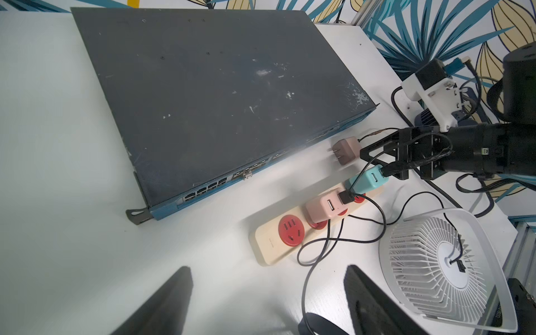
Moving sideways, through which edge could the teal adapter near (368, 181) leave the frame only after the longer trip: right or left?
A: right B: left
B
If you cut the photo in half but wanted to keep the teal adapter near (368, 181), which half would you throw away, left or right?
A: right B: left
B
